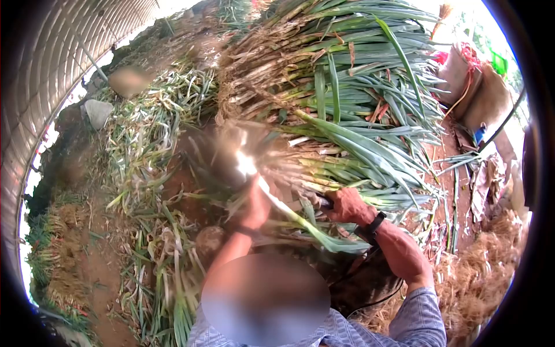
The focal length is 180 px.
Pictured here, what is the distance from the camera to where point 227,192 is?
1005mm

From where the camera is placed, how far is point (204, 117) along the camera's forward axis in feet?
4.38

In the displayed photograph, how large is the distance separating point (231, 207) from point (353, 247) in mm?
646

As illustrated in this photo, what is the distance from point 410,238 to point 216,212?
3.083 feet

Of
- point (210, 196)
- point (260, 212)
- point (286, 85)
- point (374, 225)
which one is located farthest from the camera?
point (210, 196)

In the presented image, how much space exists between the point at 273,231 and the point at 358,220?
521 millimetres

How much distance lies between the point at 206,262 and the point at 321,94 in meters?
0.62

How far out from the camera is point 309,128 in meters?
0.61

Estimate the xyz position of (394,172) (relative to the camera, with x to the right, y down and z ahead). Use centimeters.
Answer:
(42.0, 2.0, 47.1)

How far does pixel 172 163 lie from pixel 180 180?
0.18m

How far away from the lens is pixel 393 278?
0.29 meters

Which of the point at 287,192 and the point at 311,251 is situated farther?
the point at 311,251

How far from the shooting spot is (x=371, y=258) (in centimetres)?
36.6

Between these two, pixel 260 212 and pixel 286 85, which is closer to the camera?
pixel 260 212

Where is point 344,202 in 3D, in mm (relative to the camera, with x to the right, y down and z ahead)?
(191, 86, 393)

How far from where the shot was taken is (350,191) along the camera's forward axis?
1.363 feet

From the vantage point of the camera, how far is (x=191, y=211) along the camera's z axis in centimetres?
98.4

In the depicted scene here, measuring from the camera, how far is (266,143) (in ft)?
2.14

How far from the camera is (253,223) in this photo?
1.427 feet

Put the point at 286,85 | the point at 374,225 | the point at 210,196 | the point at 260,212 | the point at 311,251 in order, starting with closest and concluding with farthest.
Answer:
the point at 374,225 → the point at 260,212 → the point at 286,85 → the point at 311,251 → the point at 210,196

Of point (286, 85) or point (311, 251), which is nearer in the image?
point (286, 85)

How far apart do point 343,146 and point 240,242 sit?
0.42 metres

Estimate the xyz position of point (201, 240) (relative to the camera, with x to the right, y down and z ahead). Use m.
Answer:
(-0.174, 0.201, 0.428)
